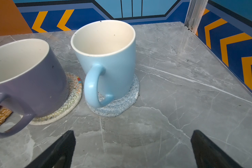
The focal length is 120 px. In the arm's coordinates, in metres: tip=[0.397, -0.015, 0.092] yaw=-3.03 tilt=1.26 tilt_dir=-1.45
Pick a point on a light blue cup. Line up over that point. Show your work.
Light blue cup: at (113, 63)
Spot straight below the gripper: (134, 159)
Error right in the image ≈ -0.023 m
Error up in the image ≈ 0.068 m
Image right, in the arm's axes = (cos(yaw), sin(yaw)) = (cos(-3.03), sin(-3.03)) = (-0.994, -0.111)
Image up, in the arm's axes = (-sin(yaw), cos(yaw)) = (0.111, -0.994)
Move = error right · image right + error up · image up = -0.023 · (-0.994, -0.111) + 0.068 · (0.111, -0.994) = (0.030, -0.065) m
New position = tip + move = (0.397, -0.015) + (0.030, -0.065) = (0.427, -0.080) m
Distance to move = √(0.030² + (-0.065)²) = 0.072 m
Lined up already (within 0.02 m)? 0.072 ≥ 0.02, so no
